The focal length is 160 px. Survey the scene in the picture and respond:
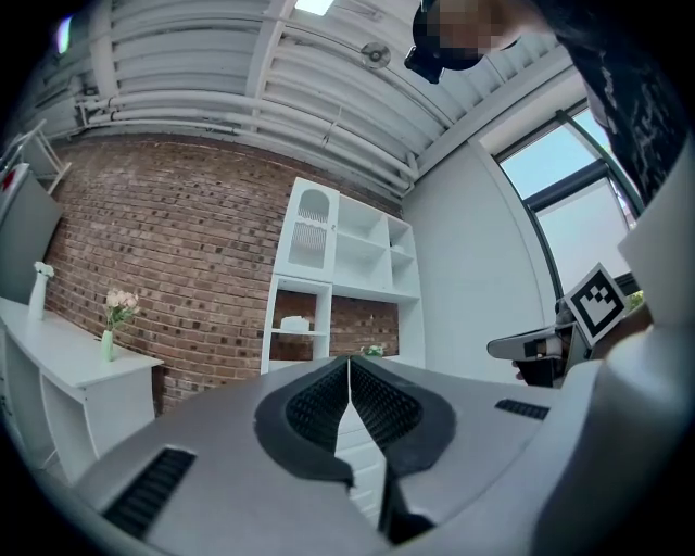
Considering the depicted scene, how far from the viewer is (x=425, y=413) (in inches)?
1.82

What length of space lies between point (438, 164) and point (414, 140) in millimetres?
371

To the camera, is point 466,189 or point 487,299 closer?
point 487,299

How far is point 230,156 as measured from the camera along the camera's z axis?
102.0 centimetres

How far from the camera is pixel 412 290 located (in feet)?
3.87

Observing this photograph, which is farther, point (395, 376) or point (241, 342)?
point (241, 342)

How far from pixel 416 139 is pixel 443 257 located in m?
1.33

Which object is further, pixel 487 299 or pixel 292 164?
pixel 292 164

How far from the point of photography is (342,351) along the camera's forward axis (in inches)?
42.00

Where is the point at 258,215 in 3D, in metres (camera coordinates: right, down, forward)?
(-0.629, -0.437, 1.036)

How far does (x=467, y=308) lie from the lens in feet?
3.60

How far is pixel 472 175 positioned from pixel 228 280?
2.06 m

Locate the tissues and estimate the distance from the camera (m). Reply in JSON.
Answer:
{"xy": [294, 324], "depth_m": 0.679}

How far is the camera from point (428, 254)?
150.3cm

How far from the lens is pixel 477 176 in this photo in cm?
107.7

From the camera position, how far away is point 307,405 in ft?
0.21

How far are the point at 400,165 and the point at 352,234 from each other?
2.811 feet

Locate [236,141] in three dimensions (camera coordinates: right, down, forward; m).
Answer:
(-1.027, -1.248, 1.071)
